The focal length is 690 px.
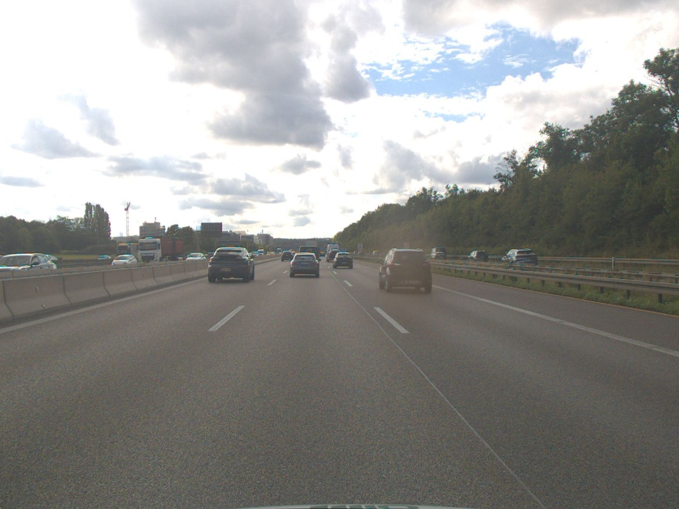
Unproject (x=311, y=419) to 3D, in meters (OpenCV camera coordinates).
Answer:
(-0.26, 1.43, 6.24)

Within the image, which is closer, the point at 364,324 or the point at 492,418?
the point at 492,418

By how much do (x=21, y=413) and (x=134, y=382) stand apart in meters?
1.67

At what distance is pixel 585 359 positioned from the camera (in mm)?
9957

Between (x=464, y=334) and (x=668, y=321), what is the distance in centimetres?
591

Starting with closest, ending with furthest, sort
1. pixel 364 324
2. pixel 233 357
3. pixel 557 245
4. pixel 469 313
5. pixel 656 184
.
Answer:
pixel 233 357
pixel 364 324
pixel 469 313
pixel 656 184
pixel 557 245

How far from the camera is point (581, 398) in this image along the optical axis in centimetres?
736

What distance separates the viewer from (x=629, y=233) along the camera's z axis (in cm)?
5836

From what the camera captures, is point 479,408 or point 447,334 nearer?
point 479,408

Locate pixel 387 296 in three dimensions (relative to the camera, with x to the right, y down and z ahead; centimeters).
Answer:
(166, 137, 2352)

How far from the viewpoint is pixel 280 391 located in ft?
24.7

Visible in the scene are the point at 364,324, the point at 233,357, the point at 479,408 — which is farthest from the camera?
the point at 364,324

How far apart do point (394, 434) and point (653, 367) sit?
513cm

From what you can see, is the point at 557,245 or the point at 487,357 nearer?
the point at 487,357

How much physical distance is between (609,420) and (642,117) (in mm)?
68197

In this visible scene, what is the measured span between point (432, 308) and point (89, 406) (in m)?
13.0

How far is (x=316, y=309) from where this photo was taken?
18172 mm

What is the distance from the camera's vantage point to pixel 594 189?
2672 inches

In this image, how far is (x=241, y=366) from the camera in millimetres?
9121

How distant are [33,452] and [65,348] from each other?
5.60m

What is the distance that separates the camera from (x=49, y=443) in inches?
210

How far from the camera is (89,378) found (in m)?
8.19

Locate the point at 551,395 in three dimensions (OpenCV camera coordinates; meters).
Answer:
(2.28, 1.44, 7.40)
